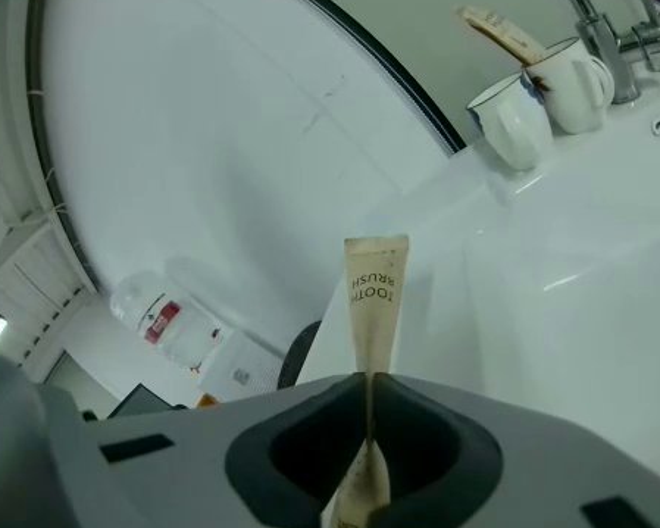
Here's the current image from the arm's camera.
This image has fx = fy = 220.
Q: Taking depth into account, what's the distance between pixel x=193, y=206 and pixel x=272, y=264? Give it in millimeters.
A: 271 mm
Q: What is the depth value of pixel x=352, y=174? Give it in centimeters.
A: 35.2 cm
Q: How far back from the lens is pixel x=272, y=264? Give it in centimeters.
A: 59.6 cm
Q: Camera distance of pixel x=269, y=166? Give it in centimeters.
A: 40.5 cm
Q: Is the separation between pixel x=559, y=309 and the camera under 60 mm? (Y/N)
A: N
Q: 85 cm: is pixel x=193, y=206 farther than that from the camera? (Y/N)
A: N
